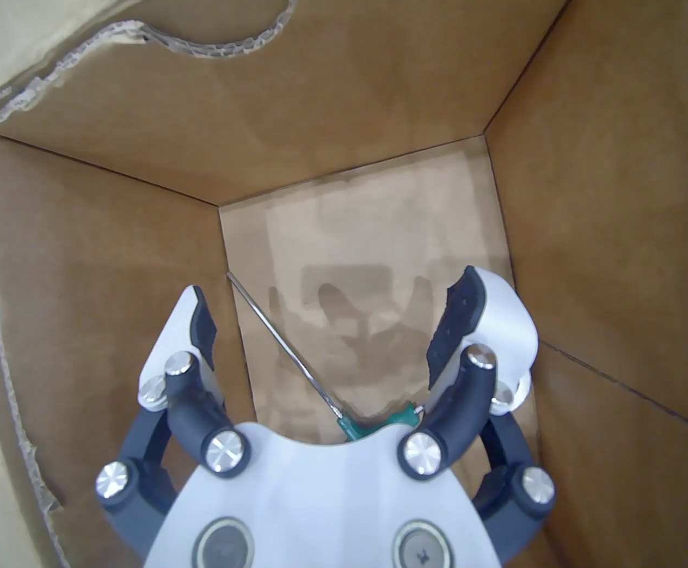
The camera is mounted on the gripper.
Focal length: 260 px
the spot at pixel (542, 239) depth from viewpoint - 0.137 meters.
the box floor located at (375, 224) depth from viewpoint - 0.197 meters.
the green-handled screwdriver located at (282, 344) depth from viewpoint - 0.217 meters.
